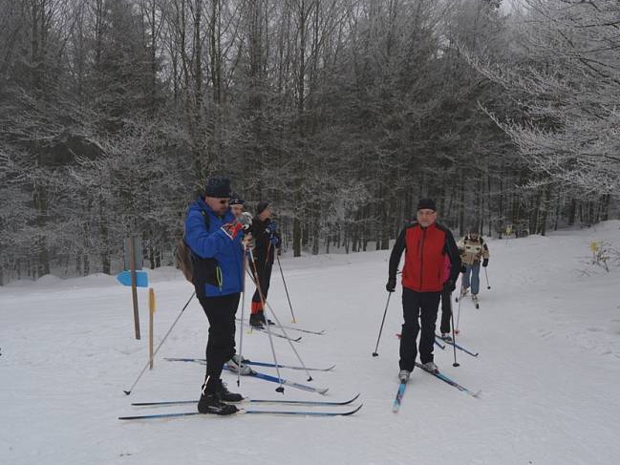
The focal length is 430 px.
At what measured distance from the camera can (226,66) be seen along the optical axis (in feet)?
64.5

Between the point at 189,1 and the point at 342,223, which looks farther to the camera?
the point at 342,223

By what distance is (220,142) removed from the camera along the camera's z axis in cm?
1754

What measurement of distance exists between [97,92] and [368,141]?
41.4 feet

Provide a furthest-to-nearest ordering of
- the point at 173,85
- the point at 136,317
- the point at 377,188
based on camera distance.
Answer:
the point at 377,188
the point at 173,85
the point at 136,317

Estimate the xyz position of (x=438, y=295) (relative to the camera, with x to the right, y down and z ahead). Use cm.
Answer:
(156, 77, 513)

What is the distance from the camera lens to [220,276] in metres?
3.88

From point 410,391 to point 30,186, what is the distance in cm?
2519

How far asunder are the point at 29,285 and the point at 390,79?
1896 cm

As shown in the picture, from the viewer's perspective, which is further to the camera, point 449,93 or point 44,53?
point 449,93

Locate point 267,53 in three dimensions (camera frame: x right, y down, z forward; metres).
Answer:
(-1.87, -7.97, 19.26)

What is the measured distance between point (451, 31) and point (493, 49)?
2804mm

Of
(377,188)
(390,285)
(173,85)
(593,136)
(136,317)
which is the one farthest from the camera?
(377,188)

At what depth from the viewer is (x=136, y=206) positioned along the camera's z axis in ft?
59.9

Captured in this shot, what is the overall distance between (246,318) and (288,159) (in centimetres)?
1255

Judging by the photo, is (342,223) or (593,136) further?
(342,223)

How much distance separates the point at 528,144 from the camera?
29.2ft

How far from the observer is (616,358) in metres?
5.76

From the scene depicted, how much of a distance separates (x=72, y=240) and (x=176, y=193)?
16.1 ft

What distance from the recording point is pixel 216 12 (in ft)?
58.7

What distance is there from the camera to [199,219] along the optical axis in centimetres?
389

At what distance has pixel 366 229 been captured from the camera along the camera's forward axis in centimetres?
2778

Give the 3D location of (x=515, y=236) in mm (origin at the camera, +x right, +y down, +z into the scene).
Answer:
(15738, 303, 32256)
